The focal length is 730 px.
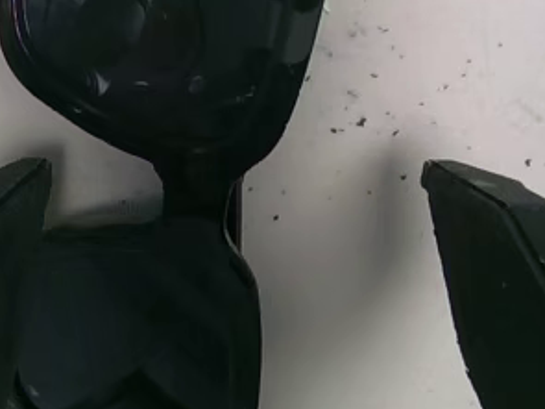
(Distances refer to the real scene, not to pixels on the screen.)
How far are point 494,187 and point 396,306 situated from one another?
5.8 cm

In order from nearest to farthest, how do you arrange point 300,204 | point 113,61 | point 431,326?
point 113,61 < point 300,204 < point 431,326

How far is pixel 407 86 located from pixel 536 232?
0.157 feet

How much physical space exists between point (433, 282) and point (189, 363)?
2.38 inches

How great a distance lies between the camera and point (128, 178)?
0.13 metres

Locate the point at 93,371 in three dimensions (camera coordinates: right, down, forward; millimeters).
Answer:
(-33, 30, 133)

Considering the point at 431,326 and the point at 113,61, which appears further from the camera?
the point at 431,326

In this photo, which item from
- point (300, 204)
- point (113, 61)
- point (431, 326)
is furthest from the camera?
point (431, 326)

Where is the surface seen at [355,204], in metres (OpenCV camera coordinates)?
(0.016, 0.000, 0.151)

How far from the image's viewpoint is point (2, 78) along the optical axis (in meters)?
0.12

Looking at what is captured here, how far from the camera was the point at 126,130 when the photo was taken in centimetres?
11.7

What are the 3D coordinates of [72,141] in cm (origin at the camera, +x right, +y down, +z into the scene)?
(-3.5, -1.1, 12.6)

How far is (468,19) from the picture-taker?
0.14 metres

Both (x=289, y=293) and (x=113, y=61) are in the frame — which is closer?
(x=113, y=61)

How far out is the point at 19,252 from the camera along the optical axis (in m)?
0.10

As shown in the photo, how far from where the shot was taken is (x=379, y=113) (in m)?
0.14

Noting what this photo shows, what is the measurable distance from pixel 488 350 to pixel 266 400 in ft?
0.23

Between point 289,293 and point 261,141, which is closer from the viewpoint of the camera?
point 261,141

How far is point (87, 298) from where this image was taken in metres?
0.13

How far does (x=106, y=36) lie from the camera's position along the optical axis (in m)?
0.11

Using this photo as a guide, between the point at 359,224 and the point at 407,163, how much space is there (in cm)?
1.6

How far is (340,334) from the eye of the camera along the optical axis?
166mm

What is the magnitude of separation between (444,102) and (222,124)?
0.05 metres
